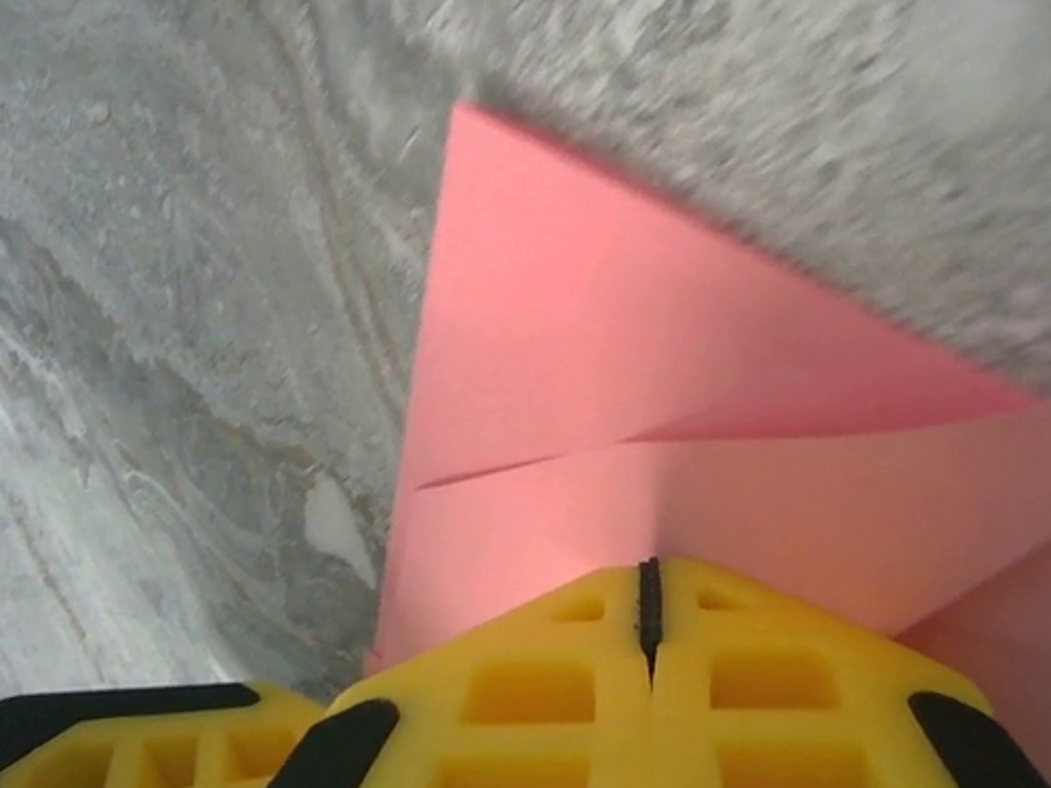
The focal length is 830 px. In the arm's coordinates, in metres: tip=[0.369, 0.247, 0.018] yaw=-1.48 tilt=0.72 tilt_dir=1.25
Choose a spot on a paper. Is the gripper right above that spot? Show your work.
Paper: pixel (599, 359)
Where the gripper would land: (669, 591)
Gap right in the image ~ -0.005 m
Gap up in the image ~ 0.029 m
Image right, in the arm's axes = (cos(yaw), sin(yaw)) = (cos(-1.48), sin(-1.48)) = (0.091, -0.996)
Image up, in the arm's axes = (-sin(yaw), cos(yaw)) = (0.996, 0.091)
Move = gap right * image right + gap up * image up = -0.005 * (0.091, -0.996) + 0.029 * (0.996, 0.091) = (0.028, 0.008) m
Goal = tip + move = (0.369, 0.247) + (0.028, 0.008) = (0.397, 0.255) m
Distance to move = sqrt(0.028**2 + 0.008**2) = 0.029 m
Lined up (within 0.02 m)? 0.029 >= 0.02, so no
